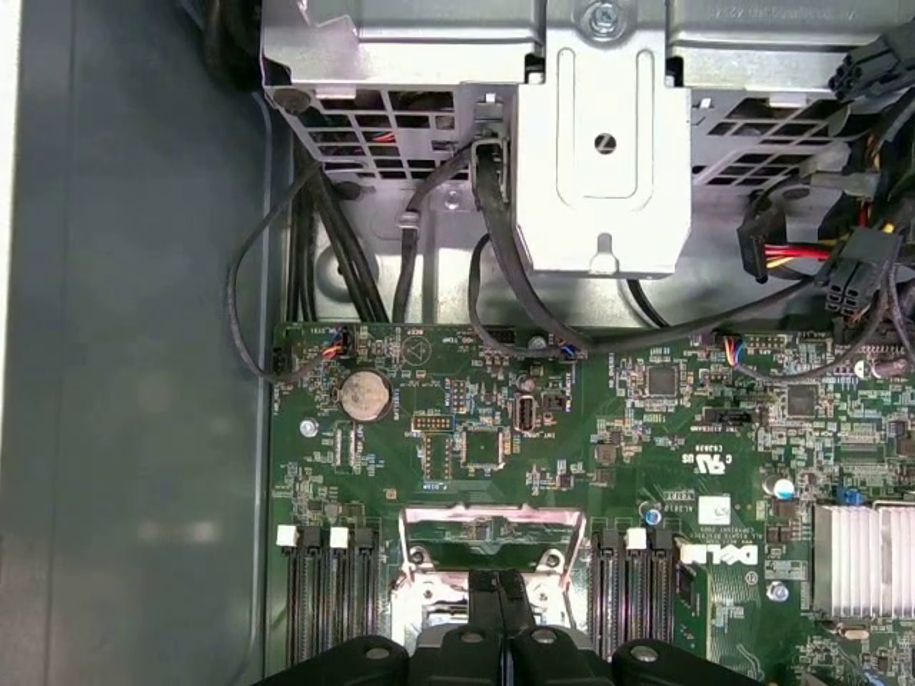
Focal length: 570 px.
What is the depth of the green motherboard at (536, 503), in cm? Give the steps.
Real size ≈ 22.5 cm
Edge pixels: (270, 497), (813, 510)
Size in the image = √((813 − 270)² + (510 − 497)²) = 543 px
Distance from the camera = focal length × real size / size in the image = 570 × 22.5 / 543 = 23.6 cm
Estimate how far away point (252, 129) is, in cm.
21.5
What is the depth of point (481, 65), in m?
0.159
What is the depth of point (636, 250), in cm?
15.4
